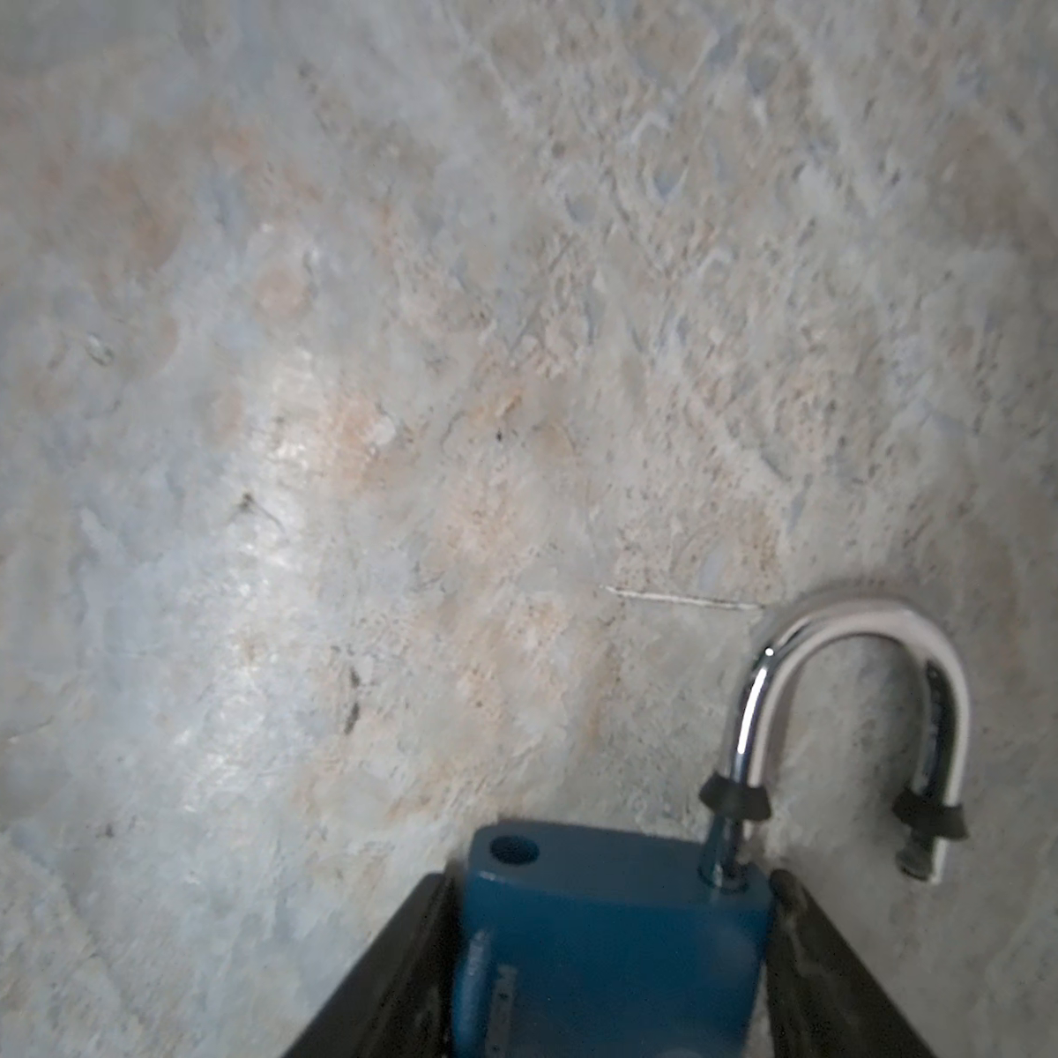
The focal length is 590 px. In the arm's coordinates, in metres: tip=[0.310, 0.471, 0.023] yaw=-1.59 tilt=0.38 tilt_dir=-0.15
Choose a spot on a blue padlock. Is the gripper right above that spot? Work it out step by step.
Blue padlock: at (608, 935)
Where the gripper would land: (587, 911)
Error right in the picture: about 0.003 m
Error up in the picture: about 0.005 m (measured parallel to the ground, though from here the point appears below the landing spot)
Picture right, in the arm's axes = (cos(yaw), sin(yaw)) = (cos(-1.59), sin(-1.59)) = (-0.019, -1.000)
Picture up, in the arm's axes = (-sin(yaw), cos(yaw)) = (1.000, -0.019)
Move = error right * picture right + error up * picture up = 0.003 * (-0.019, -1.000) + 0.005 * (1.000, -0.019) = (0.005, -0.003) m
New position = tip + move = (0.310, 0.471) + (0.005, -0.003) = (0.315, 0.468) m
Distance to move = sqrt(0.005^2 + (-0.003)^2) = 0.006 m
Lined up (within 0.02 m)? 0.006 < 0.02, so yes
